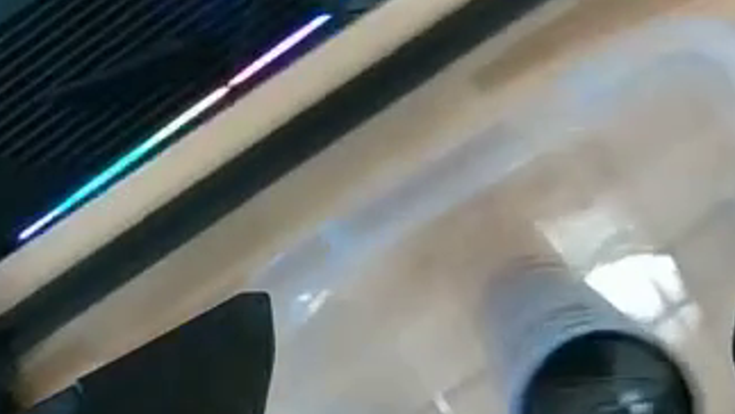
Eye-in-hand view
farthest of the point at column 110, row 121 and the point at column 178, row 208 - the point at column 110, row 121
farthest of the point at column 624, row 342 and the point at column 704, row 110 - the point at column 704, row 110
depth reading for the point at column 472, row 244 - 36.7 centimetres
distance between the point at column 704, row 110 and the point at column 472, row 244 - 13.4 centimetres
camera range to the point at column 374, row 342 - 37.4 centimetres
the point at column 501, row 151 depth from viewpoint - 36.2 centimetres
